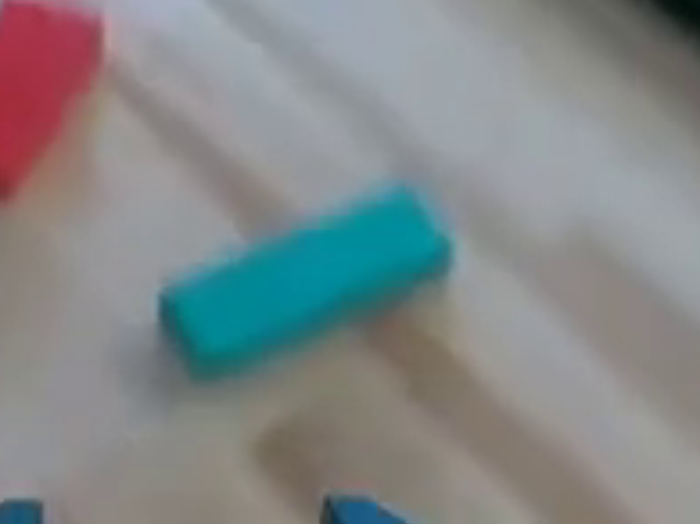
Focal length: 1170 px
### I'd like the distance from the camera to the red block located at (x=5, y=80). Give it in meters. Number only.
0.310

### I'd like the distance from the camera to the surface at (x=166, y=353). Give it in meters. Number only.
0.293

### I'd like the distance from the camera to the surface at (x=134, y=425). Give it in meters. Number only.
0.281

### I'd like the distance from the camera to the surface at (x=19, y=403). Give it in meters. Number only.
0.278

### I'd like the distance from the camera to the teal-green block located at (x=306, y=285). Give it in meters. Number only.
0.296

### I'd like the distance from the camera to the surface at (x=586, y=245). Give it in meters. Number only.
0.333

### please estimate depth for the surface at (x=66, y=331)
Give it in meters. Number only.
0.290

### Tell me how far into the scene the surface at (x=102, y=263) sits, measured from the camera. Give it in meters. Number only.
0.303

